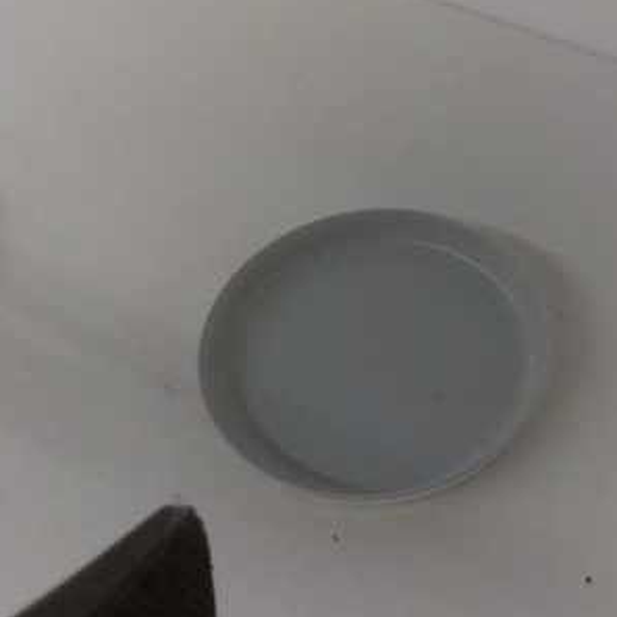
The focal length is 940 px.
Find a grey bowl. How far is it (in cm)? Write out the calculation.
Position in the image: (374, 354)
Edges: (200, 354), (547, 354)
Apparent size = 547 - 200 = 347 px
True size ≈ 18.4 cm
Distance from the camera = focal length * true size / apparent size = 940 * 18.4 / 347 = 49.8 cm
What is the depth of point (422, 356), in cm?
50.8
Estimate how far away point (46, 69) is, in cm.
67.3
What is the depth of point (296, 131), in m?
0.621
